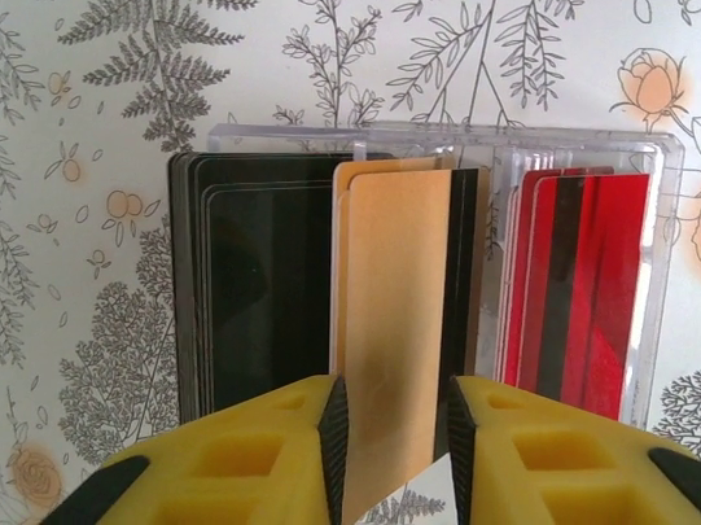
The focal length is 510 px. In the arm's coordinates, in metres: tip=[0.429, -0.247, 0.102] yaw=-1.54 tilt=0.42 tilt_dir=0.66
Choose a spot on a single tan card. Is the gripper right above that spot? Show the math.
Single tan card: at (390, 293)
Going straight down, the gripper lands at: (430, 336)
Error right in the image ≈ -0.008 m
Error up in the image ≈ 0.013 m
Image right, in the arm's axes = (cos(yaw), sin(yaw)) = (cos(-1.54), sin(-1.54)) = (0.031, -1.000)
Image up, in the arm's axes = (-sin(yaw), cos(yaw)) = (1.000, 0.031)
Move = error right · image right + error up · image up = -0.008 · (0.031, -1.000) + 0.013 · (1.000, 0.031) = (0.013, 0.008) m
Target = tip + move = (0.429, -0.247) + (0.013, 0.008) = (0.442, -0.239) m
Distance to move = √(0.013² + 0.008²) = 0.015 m
Lined up (within 0.02 m)? 0.015 < 0.02, so yes
